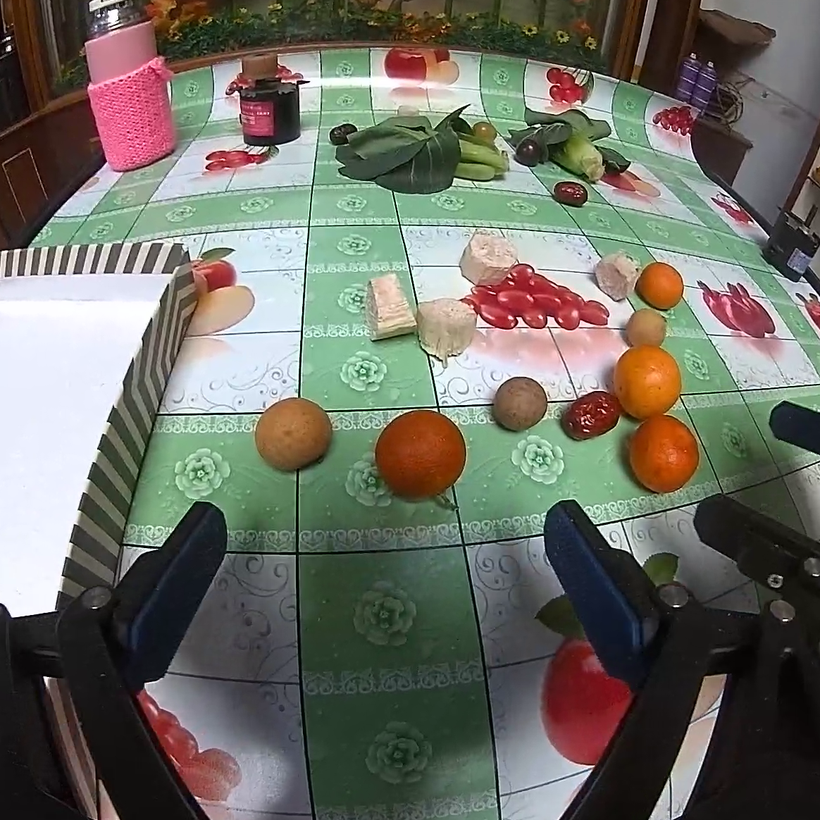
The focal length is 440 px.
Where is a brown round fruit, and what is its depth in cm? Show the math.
Position in the image: (293, 430)
Edge pixels: (259, 451), (326, 415)
Size in pixels = √((326 - 259)² + (451 - 415)²) = 76 px
Physical size ≈ 2.8 cm
Depth = focal length × physical size / size in pixels = 440 × 2.8 / 76 = 16.2 cm
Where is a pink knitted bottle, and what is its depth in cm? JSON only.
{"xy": [129, 96], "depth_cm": 27.3}
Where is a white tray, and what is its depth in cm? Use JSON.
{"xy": [58, 318], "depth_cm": 19.4}
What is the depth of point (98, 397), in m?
0.17
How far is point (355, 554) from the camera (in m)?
0.14
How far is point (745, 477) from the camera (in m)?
0.16
